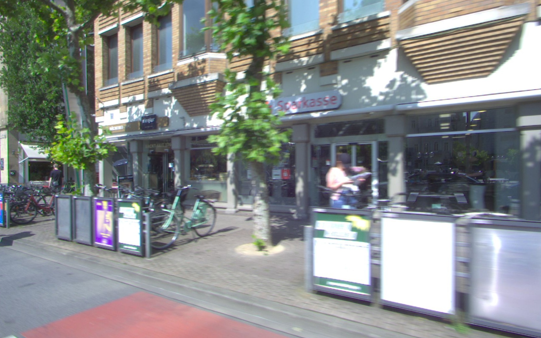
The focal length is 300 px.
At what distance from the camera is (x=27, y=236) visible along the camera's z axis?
6.88m

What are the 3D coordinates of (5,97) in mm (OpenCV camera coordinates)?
(-17274, -4449, 18965)

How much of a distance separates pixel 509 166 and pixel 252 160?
6547mm

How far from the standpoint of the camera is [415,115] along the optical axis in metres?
7.16

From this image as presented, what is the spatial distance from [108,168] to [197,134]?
5.83m

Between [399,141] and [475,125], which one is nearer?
[399,141]

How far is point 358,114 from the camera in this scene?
24.4ft

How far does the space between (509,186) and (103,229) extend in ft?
30.1

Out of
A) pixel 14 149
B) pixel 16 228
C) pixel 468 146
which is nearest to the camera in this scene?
pixel 16 228

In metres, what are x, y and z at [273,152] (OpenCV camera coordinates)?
(0.05, -0.26, 4.73)

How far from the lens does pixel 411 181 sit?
8.89 meters

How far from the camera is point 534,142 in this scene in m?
5.98

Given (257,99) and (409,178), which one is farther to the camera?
(409,178)

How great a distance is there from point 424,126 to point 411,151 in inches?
142

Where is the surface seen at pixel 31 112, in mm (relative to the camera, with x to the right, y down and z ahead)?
(-13897, -3163, 16961)

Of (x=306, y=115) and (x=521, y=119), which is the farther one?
(x=306, y=115)

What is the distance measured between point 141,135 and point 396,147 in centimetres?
928

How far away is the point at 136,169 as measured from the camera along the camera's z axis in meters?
12.2

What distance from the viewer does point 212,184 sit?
410 inches

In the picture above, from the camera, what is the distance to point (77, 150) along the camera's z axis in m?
7.93

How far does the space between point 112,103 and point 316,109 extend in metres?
9.51

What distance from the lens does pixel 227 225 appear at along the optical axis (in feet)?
25.6

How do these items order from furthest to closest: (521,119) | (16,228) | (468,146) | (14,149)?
(14,149) > (468,146) > (16,228) > (521,119)
